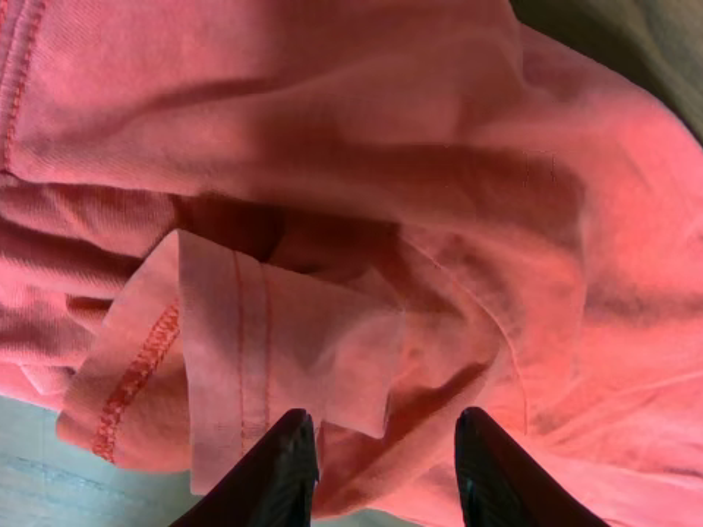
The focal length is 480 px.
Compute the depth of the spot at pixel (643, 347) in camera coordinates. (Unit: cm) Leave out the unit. 19.6
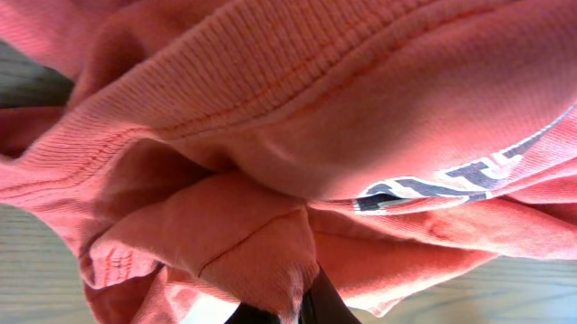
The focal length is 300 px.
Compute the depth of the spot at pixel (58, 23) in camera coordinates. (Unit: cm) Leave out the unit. 7.3
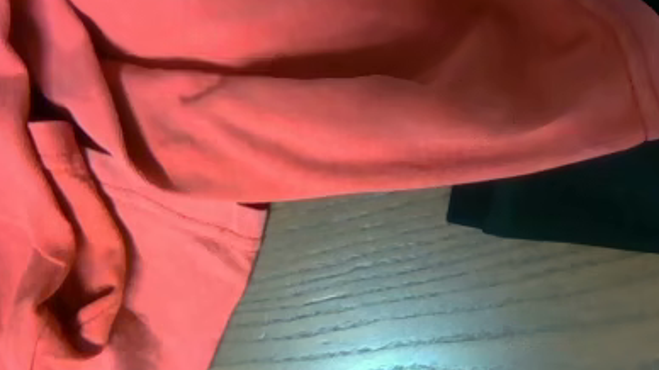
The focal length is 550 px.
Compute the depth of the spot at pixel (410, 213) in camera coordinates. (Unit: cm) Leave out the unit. 21.1
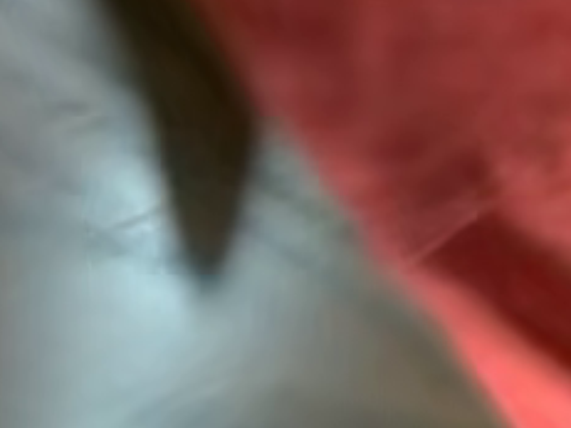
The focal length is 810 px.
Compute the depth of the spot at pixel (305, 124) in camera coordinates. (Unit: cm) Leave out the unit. 9.7
